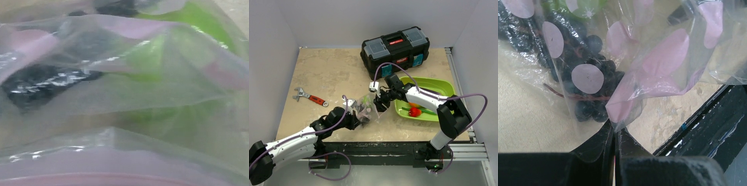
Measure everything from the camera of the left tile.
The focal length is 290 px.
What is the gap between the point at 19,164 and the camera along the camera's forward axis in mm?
90

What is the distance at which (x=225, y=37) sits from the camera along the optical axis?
223 mm

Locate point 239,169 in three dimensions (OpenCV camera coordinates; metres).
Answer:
(0.079, 0.053, 0.212)

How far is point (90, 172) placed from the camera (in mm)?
91

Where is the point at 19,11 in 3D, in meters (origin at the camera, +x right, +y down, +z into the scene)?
(-0.089, -0.070, 0.237)

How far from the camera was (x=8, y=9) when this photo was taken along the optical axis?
0.786 feet

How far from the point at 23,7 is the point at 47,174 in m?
0.189

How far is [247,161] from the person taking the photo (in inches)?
8.43

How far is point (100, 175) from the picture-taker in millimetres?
92

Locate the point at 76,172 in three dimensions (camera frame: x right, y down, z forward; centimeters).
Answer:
(-1.5, 2.5, 9.0)

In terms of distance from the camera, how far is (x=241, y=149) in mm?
215

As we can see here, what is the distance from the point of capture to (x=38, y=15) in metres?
0.231

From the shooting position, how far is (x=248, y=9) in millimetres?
226
